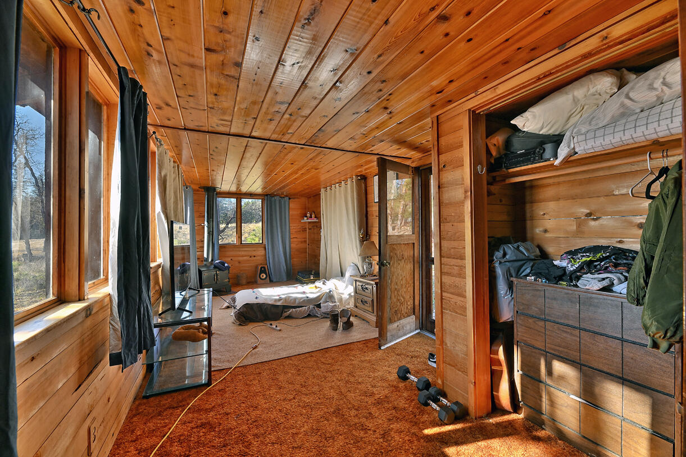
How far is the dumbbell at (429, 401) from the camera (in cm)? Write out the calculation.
Opposite edges: (419, 392), (453, 420)
Real span ≈ 31.2 cm
Span in pixels = √((453 − 419)² + (420 − 392)²) = 44 px
Focal length ≈ 270 px
Depth = focal length × real span ÷ span in pixels = 270 × 31.2 ÷ 44 = 191.5 cm
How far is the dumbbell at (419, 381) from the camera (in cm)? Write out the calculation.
Opposite edges: (397, 368), (429, 388)
Real span ≈ 30.9 cm
Span in pixels = √((429 − 397)² + (388 − 368)²) = 38 px
Depth = focal length × real span ÷ span in pixels = 270 × 30.9 ÷ 38 = 219.6 cm
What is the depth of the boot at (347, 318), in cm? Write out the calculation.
Opposite edges: (344, 308), (347, 329)
Real span ≈ 28.1 cm
Span in pixels = √((347 − 344)² + (329 − 308)²) = 21 px
Depth = focal length × real span ÷ span in pixels = 270 × 28.1 ÷ 21 = 361.3 cm
